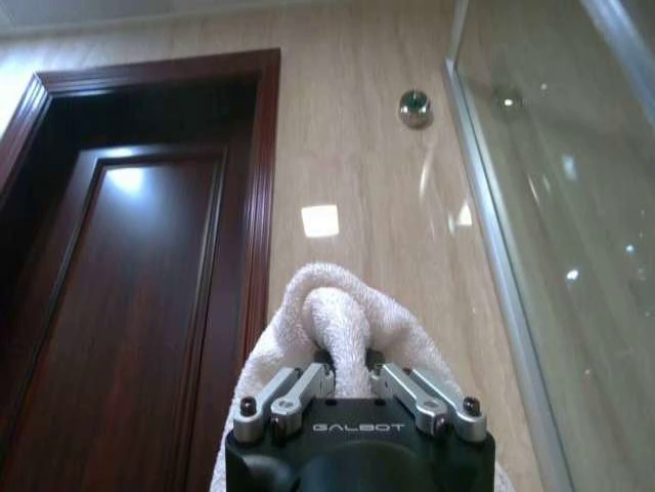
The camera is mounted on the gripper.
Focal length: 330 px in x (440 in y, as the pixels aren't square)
**At what distance from the camera does the towel at (333, 313) appear in cm?**
18.2

**What's the length of the vector from the surface at (256, 444) to the towel at (333, 313) in cm?**
7.1

**Which has more distance from the camera: the surface at (592, 464) or the surface at (630, 192)?**
surface at (592, 464)

